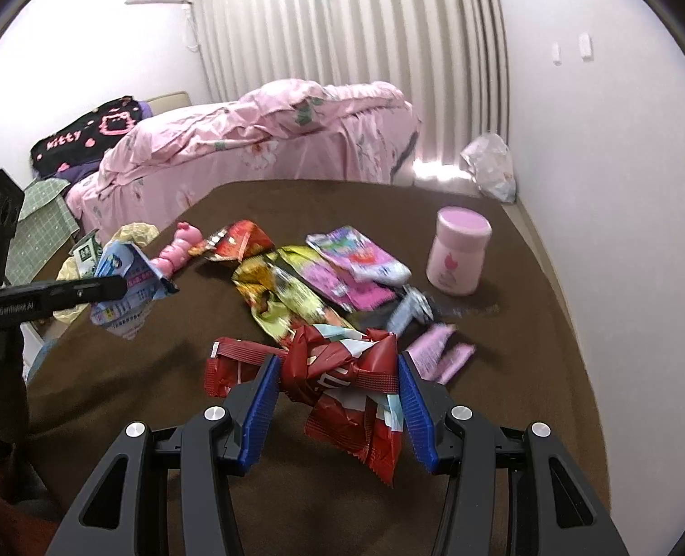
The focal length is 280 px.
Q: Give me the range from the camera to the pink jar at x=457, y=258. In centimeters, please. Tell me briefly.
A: The pink jar at x=457, y=258 sits 22.7 centimeters from the camera.
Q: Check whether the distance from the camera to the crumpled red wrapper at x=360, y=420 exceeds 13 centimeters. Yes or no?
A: no
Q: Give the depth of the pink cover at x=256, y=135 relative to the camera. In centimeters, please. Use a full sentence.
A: Relative to the camera, the pink cover at x=256, y=135 sits at a depth of 53.9 centimeters.
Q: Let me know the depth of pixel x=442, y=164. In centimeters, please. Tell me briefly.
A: Pixel x=442, y=164 has a depth from the camera of 203.8 centimeters.
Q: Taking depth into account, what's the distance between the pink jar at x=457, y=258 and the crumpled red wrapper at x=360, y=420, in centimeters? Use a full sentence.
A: A straight line from the pink jar at x=457, y=258 to the crumpled red wrapper at x=360, y=420 would be 17.2 centimeters long.
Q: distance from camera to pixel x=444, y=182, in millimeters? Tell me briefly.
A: From the lens, pixel x=444, y=182 is about 1854 millimeters away.
